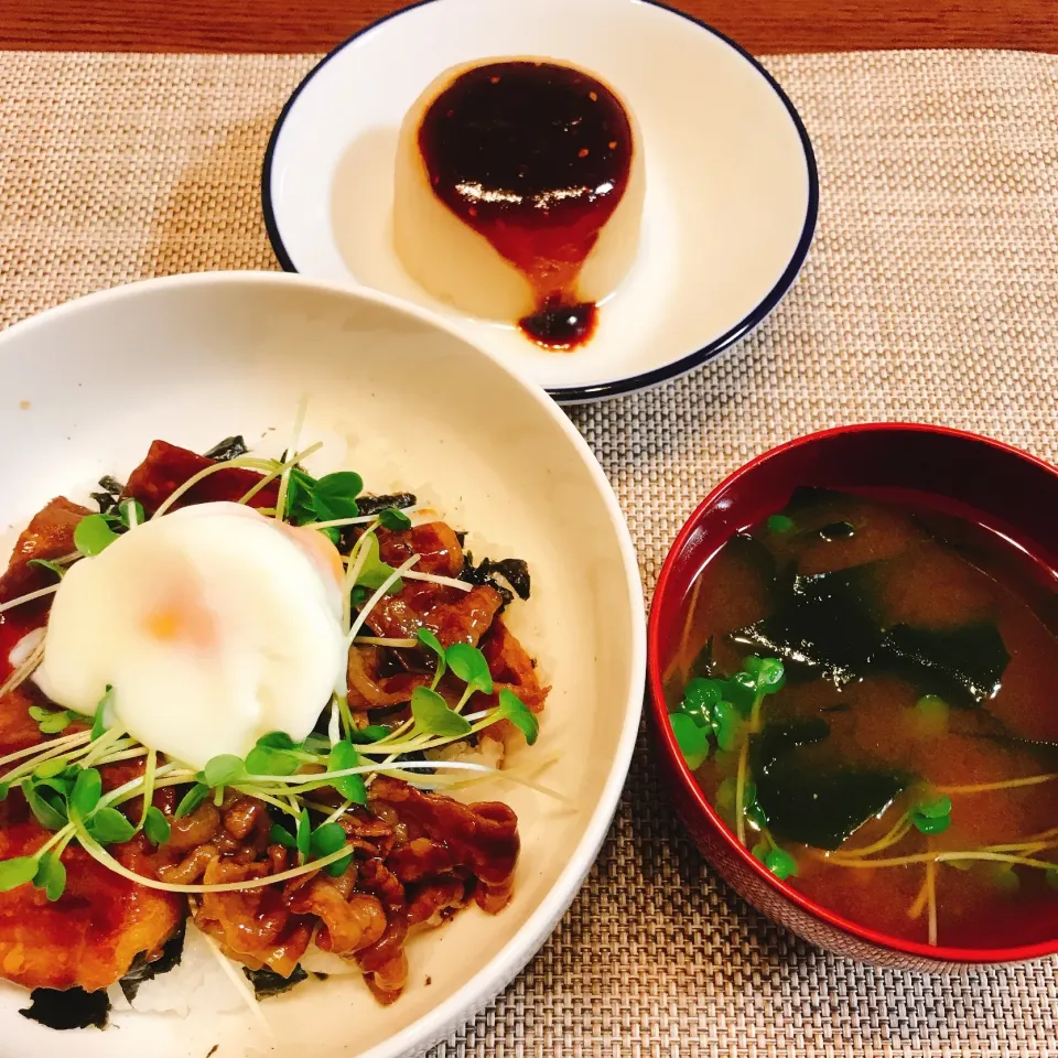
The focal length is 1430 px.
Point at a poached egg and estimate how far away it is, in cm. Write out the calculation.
Pixel: (201, 630)
Edges: (44, 652), (339, 613)
Apparent span = √((339 − 44)² + (652 − 613)²) = 298 px
Physical span ≈ 6.5 cm
Distance from the camera = focal length × physical span ÷ apparent span = 1430 × 6.5 ÷ 298 = 31.2 cm
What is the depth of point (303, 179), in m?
0.44
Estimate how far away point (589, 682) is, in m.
0.34
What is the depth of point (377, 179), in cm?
46.3
